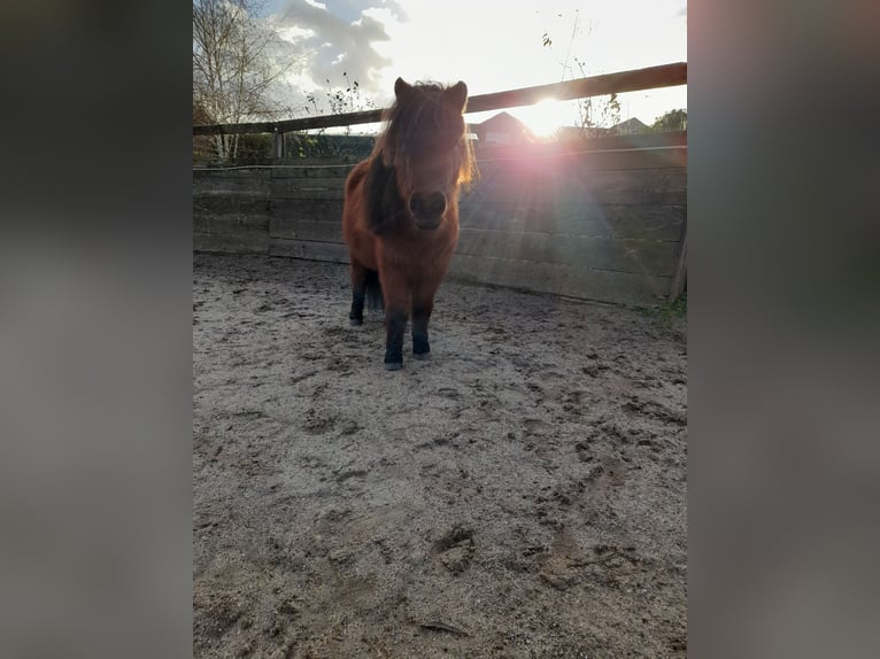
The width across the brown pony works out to 0.4 m.
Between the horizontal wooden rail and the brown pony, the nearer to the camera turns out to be the brown pony.
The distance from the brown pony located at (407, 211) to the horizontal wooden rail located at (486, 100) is 1.3 m.
